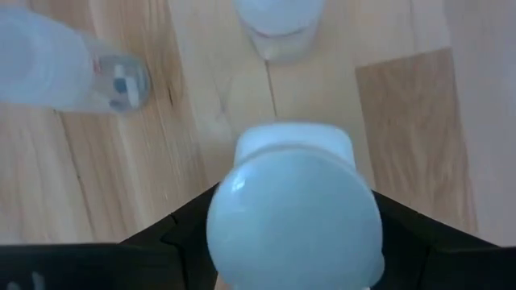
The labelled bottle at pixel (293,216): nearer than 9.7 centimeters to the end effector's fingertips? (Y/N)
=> Y
